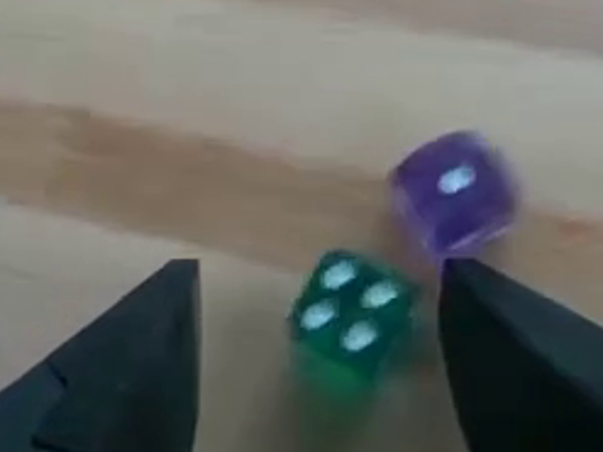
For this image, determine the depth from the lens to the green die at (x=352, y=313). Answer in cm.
10.5 centimeters
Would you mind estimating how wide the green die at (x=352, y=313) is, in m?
0.015 meters
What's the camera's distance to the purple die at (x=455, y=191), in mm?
110 millimeters
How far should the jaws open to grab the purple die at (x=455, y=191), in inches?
0.6 inches
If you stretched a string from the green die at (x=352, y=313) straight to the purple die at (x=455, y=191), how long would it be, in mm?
22 millimeters
